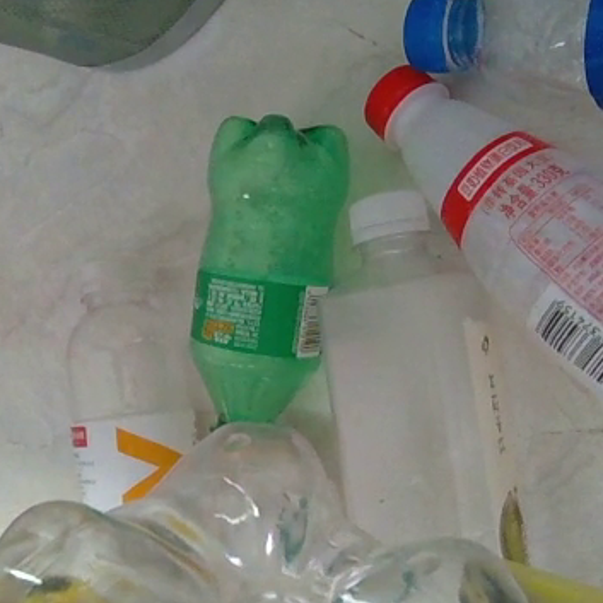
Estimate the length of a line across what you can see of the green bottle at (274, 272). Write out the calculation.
Physical size ≈ 5.7 cm
Endpoints: (200, 264), (330, 278)
Apparent size = √((330 − 200)² + (278 − 264)²) = 131 px
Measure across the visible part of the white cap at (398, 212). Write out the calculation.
Physical size ≈ 2.9 cm
Endpoints: (350, 223), (425, 207)
Apparent size = √((425 − 350)² + (223 − 207)²) = 77 px
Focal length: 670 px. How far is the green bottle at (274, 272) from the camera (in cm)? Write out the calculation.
Distance from the camera = focal length × physical size / apparent size = 670 × 5.7 / 131 = 29.2 cm
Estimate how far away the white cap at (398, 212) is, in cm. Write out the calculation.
Distance from the camera = focal length × physical size / apparent size = 670 × 2.9 / 77 = 25.2 cm
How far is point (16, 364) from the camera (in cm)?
49.4
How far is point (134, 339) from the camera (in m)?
0.36
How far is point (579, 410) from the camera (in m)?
0.25
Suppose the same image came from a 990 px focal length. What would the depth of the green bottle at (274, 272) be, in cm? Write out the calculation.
Distance from the camera = focal length × physical size / apparent size = 990 × 5.7 / 131 = 43.1 cm
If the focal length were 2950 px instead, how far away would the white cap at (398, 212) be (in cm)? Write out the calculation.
Distance from the camera = focal length × physical size / apparent size = 2950 × 2.9 / 77 = 111.1 cm
